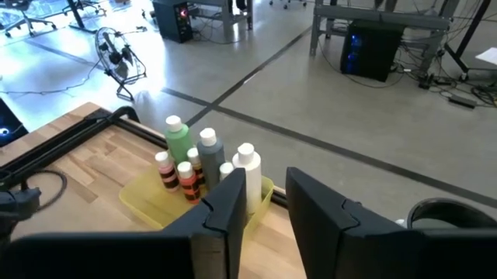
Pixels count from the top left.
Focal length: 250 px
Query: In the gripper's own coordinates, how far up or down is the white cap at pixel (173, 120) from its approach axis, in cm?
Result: 8.8 centimeters down
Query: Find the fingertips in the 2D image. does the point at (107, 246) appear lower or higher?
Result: lower
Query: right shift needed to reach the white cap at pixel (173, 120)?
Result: nope
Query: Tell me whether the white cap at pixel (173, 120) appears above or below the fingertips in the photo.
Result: above
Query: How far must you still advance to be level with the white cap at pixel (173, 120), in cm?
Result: about 37.5 centimeters
